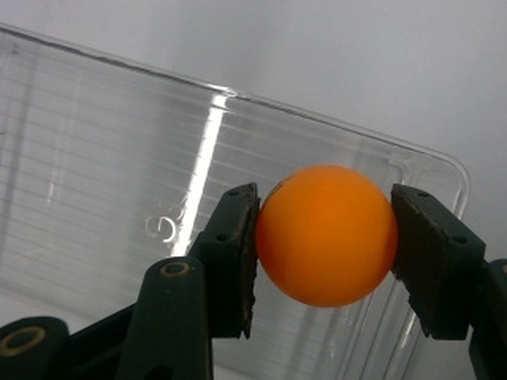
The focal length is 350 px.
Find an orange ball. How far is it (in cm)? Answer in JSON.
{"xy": [325, 230], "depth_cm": 7.5}
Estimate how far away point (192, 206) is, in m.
0.202
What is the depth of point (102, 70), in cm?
19.9
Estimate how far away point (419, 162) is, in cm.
18.5
